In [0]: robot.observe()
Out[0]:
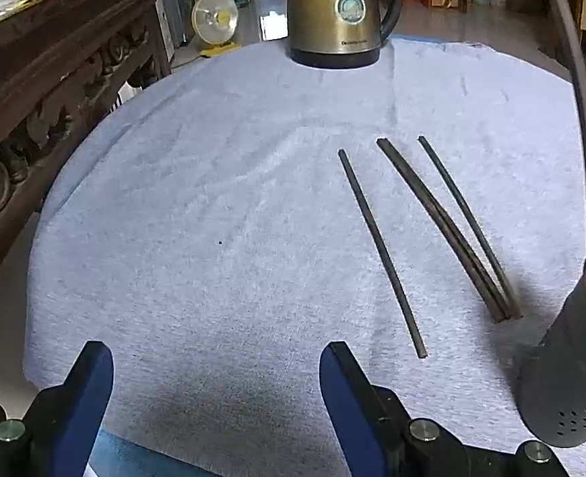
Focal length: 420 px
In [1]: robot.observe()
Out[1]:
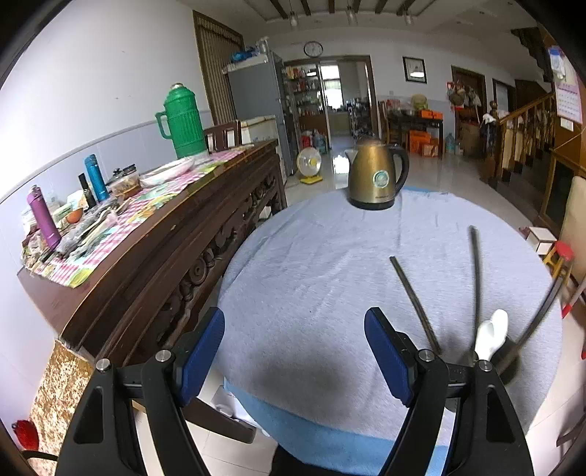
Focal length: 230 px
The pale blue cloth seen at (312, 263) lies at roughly 0.494 m from the camera.
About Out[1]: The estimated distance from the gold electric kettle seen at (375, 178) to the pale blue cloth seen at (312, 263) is 0.332 m.
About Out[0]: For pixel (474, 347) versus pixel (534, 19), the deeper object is pixel (534, 19).
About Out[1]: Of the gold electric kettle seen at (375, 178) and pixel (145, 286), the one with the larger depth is the gold electric kettle seen at (375, 178).
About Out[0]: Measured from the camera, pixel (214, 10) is 2.304 m away.
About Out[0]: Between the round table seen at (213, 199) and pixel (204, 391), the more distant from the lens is the round table seen at (213, 199).
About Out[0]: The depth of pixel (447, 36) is 2.845 m.
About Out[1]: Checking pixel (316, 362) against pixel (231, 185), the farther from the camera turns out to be pixel (231, 185).
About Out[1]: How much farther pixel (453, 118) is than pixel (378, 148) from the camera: 2.697 m.
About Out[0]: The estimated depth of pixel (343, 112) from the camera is 0.500 m.
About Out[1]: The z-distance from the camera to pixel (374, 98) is 3.576 m.
